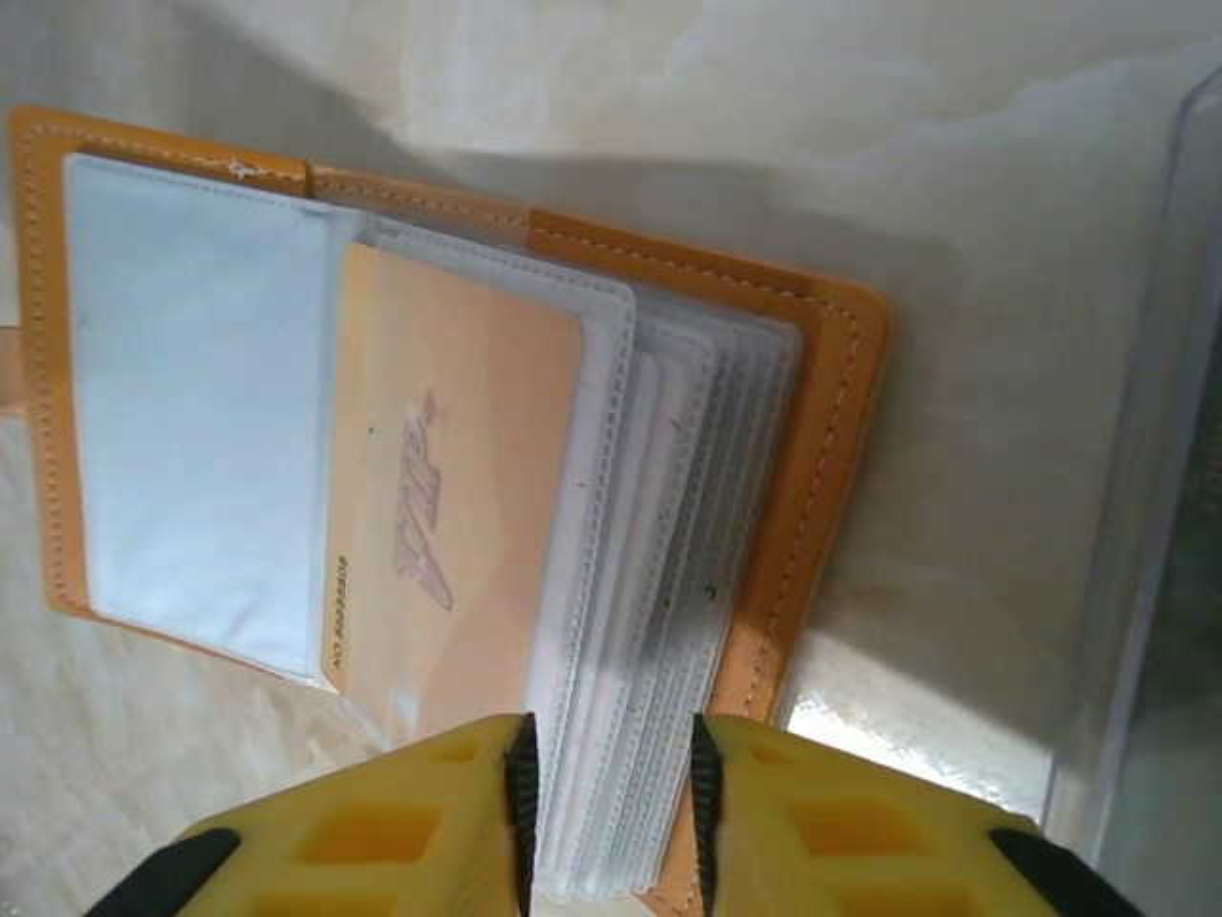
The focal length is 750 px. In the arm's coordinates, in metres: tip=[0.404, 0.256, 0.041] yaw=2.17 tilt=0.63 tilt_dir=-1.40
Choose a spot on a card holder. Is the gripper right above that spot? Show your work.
Card holder: at (823, 478)
Where the gripper would land: (661, 711)
Gap right in the image ≈ 0.018 m
Gap up in the image ≈ 0.033 m
Image right, in the arm's axes = (cos(yaw), sin(yaw)) = (cos(2.17), sin(2.17)) = (-0.564, 0.826)
Image up, in the arm's axes = (-sin(yaw), cos(yaw)) = (-0.826, -0.564)
Move = gap right × image right + gap up × image up = 0.018 × (-0.564, 0.826) + 0.033 × (-0.826, -0.564) = (-0.037, -0.004) m
New position = tip + move = (0.404, 0.256) + (-0.037, -0.004) = (0.367, 0.252) m
Length of the move = √((-0.037)² + (-0.004)²) = 0.037 m
Lined up (within 0.02 m)? 0.037 ≥ 0.02, so no
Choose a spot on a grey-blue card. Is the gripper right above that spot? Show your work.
Grey-blue card: at (191, 402)
Where the gripper would land: (661, 711)
Gap right in the image ≈ -0.097 m
Gap up in the image ≈ 0.037 m
Image right, in the arm's axes = (cos(yaw), sin(yaw)) = (cos(2.17), sin(2.17)) = (-0.564, 0.826)
Image up, in the arm's axes = (-sin(yaw), cos(yaw)) = (-0.826, -0.564)
Move = gap right × image right + gap up × image up = -0.097 × (-0.564, 0.826) + 0.037 × (-0.826, -0.564) = (0.024, -0.101) m
New position = tip + move = (0.404, 0.256) + (0.024, -0.101) = (0.428, 0.155) m
Length of the move = √(0.024² + (-0.101)²) = 0.104 m
Lined up (within 0.02 m)? 0.104 ≥ 0.02, so no
